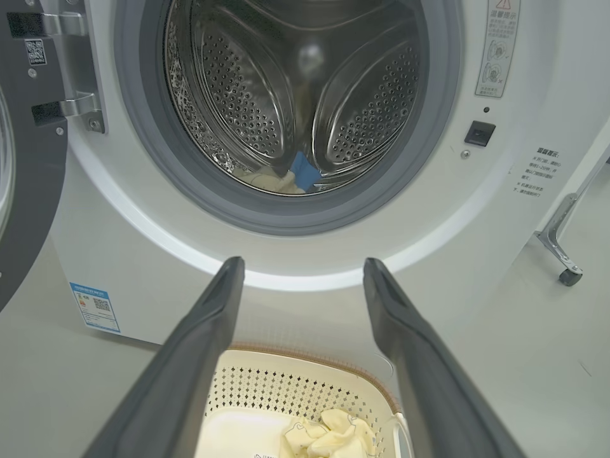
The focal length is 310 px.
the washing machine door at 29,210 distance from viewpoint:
281 mm.
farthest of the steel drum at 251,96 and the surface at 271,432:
The steel drum at 251,96.
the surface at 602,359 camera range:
708 mm.
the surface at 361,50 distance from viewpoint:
558 mm.
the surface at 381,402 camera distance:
413 mm.
